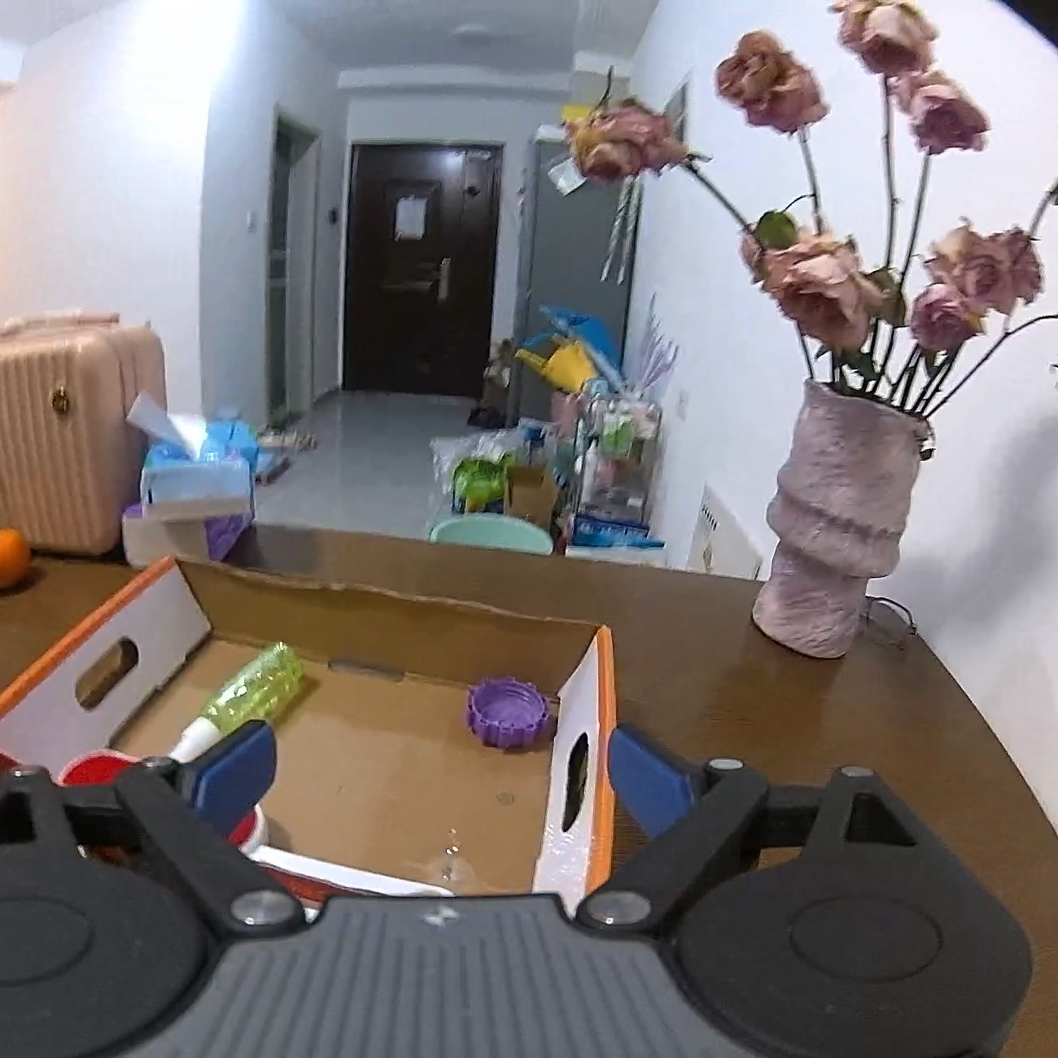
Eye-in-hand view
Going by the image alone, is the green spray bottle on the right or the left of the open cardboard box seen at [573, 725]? left
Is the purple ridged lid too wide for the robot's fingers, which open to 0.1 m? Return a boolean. false
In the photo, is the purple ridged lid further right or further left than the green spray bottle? right
